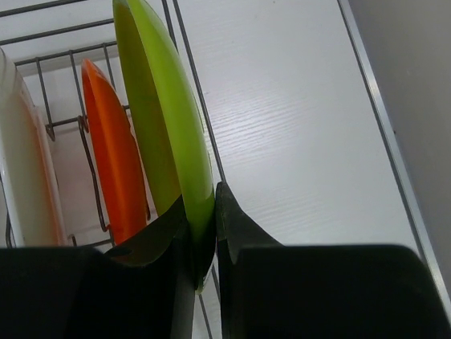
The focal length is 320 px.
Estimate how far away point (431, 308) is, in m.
0.031
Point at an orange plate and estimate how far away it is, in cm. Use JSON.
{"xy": [115, 149], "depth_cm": 15.9}
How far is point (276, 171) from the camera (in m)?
0.308
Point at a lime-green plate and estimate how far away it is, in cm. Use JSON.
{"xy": [171, 113], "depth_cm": 10.1}
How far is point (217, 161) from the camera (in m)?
0.301
